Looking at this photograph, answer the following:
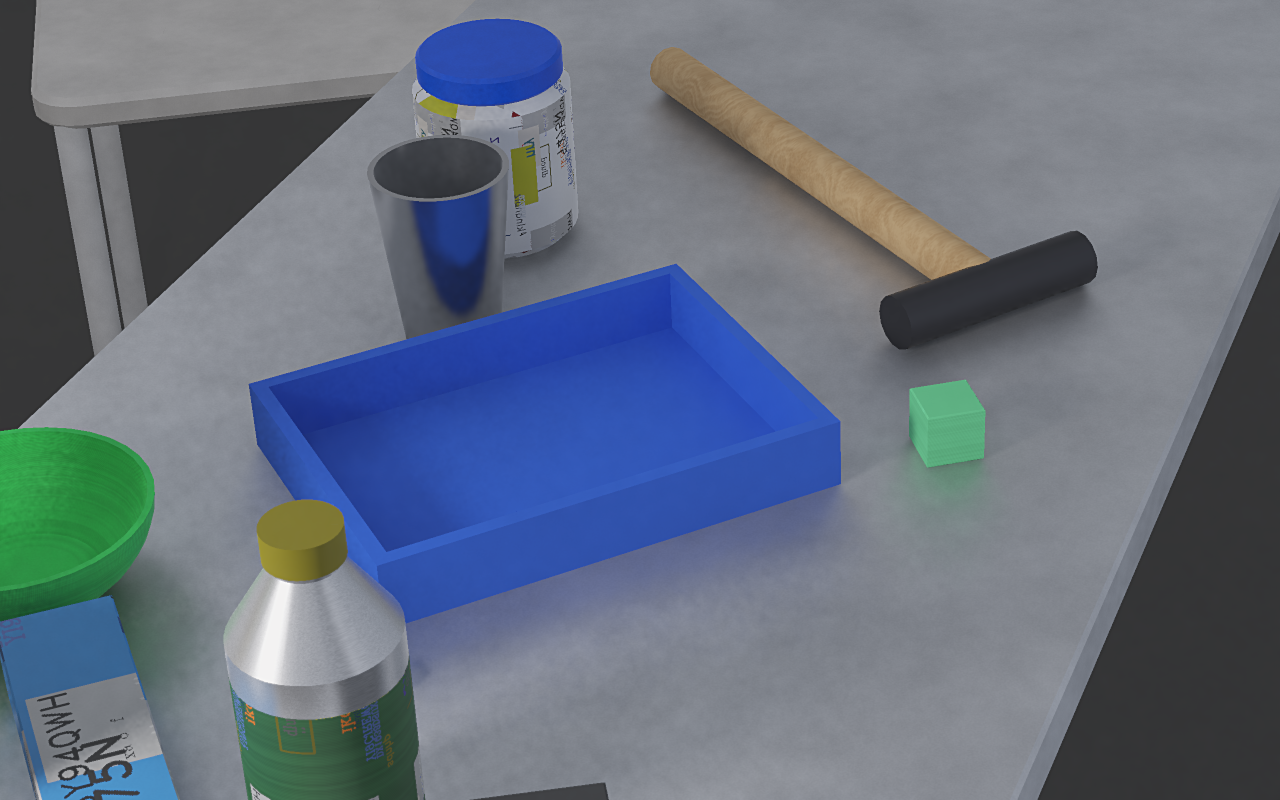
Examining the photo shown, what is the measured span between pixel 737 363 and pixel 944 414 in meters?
0.107

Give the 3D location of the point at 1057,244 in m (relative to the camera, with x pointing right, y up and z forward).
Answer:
(0.202, 0.075, 1.310)

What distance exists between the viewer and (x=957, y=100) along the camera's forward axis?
4.930 feet

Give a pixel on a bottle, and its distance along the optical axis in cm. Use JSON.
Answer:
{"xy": [320, 669], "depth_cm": 92.5}

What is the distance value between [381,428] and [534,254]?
0.571 feet

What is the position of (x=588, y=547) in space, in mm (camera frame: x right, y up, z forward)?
(-22, -62, 1146)

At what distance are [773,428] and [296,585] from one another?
0.354 m

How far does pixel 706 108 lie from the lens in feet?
4.831

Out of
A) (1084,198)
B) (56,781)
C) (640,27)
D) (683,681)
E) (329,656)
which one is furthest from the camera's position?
(640,27)

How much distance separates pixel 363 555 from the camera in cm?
111.5

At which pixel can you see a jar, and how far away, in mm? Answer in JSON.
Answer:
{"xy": [510, 112], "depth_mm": 1327}

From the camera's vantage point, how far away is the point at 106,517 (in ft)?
3.845

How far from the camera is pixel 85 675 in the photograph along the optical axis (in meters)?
1.041

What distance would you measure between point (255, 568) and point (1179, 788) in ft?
4.072

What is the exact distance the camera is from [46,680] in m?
1.039

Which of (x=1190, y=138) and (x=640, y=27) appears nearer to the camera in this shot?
(x=1190, y=138)

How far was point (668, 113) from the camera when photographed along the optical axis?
150.4 centimetres

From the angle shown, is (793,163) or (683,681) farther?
(793,163)

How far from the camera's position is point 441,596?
112.3cm
